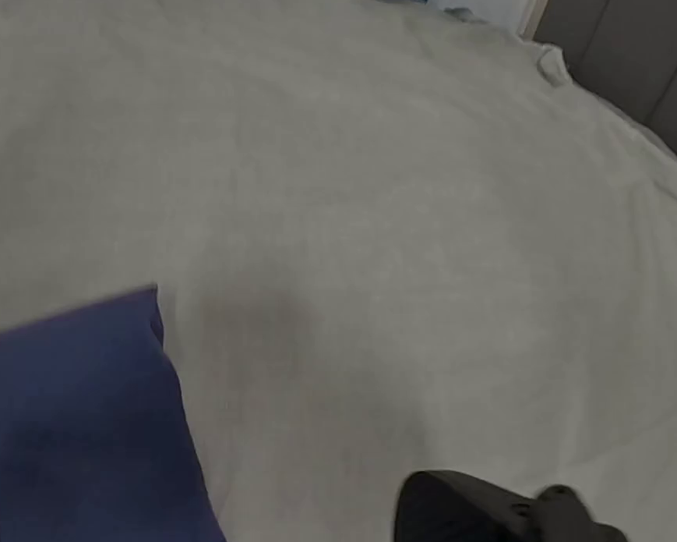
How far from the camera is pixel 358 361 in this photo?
18.4 centimetres

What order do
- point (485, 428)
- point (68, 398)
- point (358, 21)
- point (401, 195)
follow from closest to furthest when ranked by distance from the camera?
1. point (68, 398)
2. point (485, 428)
3. point (401, 195)
4. point (358, 21)

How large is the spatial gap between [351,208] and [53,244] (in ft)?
0.51

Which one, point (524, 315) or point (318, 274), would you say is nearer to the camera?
point (318, 274)

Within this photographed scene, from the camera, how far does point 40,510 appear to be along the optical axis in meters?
0.10

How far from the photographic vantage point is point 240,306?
18.2 cm

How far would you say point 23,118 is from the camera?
8.61 inches

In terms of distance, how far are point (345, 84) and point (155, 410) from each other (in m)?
0.29

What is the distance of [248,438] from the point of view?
0.15 meters

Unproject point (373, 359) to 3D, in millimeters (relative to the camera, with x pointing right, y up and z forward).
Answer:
(16, -37, 186)

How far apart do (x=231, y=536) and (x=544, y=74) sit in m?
0.58

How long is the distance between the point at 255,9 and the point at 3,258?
40.9 centimetres

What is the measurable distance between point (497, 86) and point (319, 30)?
7.60 inches

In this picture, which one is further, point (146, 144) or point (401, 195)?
point (401, 195)

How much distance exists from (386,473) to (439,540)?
0.07m

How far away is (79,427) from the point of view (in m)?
0.12

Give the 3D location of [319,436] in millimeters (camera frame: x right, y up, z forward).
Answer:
(-5, -61, 159)

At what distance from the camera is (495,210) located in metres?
0.28

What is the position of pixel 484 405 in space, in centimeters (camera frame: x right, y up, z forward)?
(6.7, -5.7, 18.9)

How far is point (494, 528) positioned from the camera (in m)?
0.07

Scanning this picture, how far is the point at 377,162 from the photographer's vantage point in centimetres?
27.5

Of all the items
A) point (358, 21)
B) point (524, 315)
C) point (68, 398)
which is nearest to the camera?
point (68, 398)

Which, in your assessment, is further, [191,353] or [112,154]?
[112,154]
